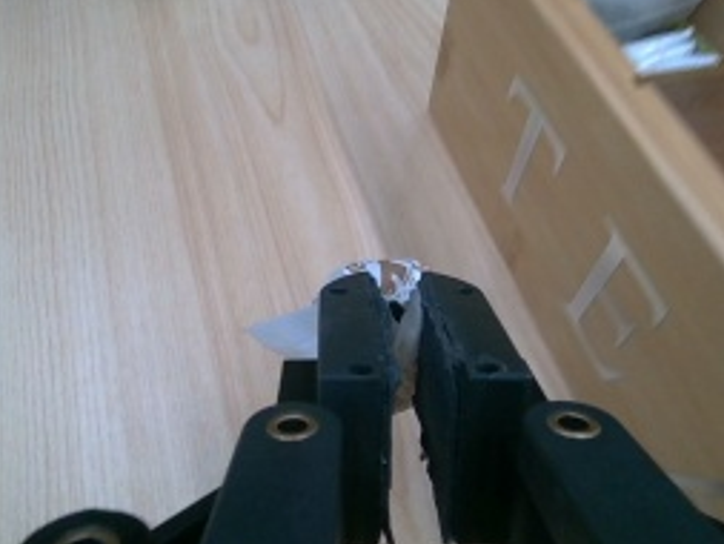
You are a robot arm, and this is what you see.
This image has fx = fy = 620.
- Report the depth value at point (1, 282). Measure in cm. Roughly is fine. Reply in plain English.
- From the viewpoint of this photo, point (1, 282) is 19cm away.
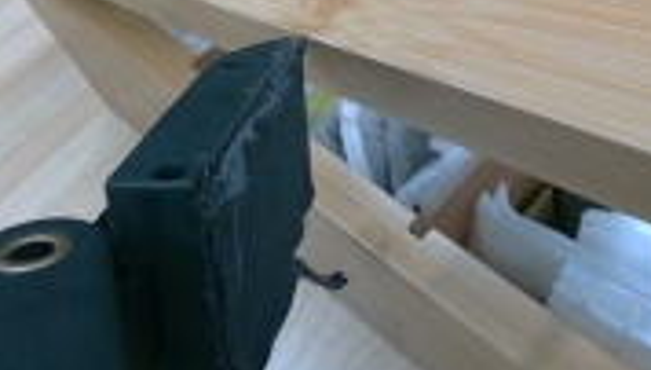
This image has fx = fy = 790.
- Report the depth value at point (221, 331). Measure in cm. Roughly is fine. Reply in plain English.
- From the viewpoint of this photo, point (221, 331) is 8cm away.
